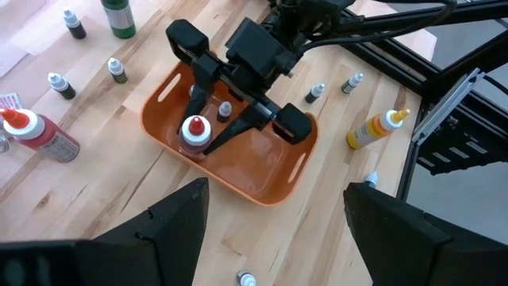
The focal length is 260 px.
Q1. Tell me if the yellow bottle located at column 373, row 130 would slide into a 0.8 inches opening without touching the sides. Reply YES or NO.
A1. NO

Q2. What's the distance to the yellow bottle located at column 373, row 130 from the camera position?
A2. 38.4 centimetres

